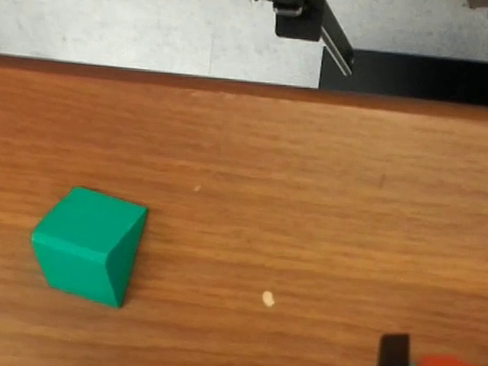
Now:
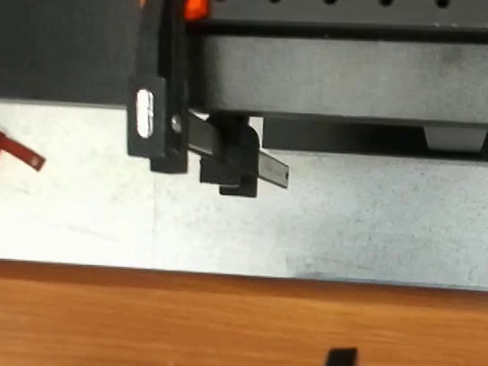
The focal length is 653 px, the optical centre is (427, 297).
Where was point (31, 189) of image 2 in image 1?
hidden
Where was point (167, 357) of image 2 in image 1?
[193, 178]
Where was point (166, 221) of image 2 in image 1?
hidden
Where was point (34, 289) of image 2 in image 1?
[32, 81]
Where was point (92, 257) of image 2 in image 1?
hidden
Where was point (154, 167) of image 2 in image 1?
out of view
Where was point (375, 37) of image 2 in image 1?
out of view
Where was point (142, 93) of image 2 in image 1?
out of view
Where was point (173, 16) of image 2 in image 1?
out of view
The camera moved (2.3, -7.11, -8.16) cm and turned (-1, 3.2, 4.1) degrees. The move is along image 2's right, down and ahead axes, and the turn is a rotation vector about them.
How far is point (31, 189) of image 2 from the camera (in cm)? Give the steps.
Same point in image 1: hidden, so can't triangulate
Depth by eye ≈ 113.5 cm
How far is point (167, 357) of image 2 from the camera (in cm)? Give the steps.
Same point in image 1: (193, 178)
Lens distortion: small
Corrected for the turn = (193, 178) rotated by (1, -3.2, -4.1) degrees = (142, 182)
Shift in y = 182 - 357 = -175 px
Pixels from centre = 182 - 297 = -115 px
Depth = (focal length × move down - pixels from centre × move ahead) / shift = (653 × (-7.11) - (-115) × (-8.16)) / (-175) = (-4642.83 - 938.4) / (-175) = -5581.23 / (-175) = 31.9 cm
